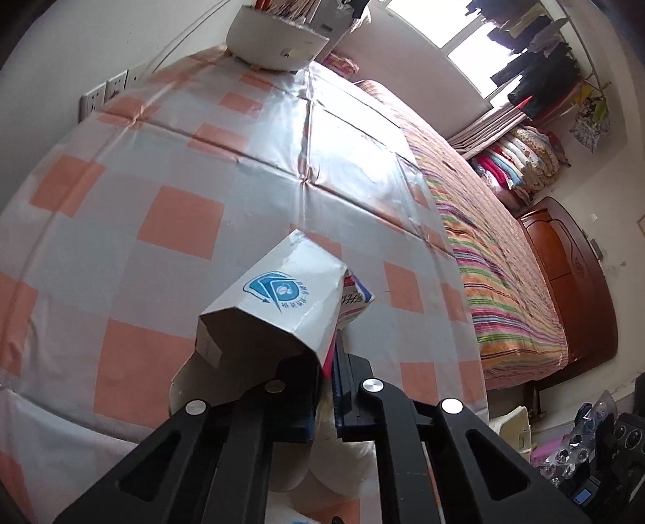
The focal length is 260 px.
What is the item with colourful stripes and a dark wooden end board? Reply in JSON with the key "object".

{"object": "bed"}

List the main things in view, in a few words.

table, box, gripper, bed, window, clothes, wall sockets

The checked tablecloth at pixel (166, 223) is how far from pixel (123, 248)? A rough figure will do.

4 cm

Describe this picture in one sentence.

A black gripper is at a small open carton over a cloth-covered table, with a bed, a bright window and hanging clothes in the room behind.

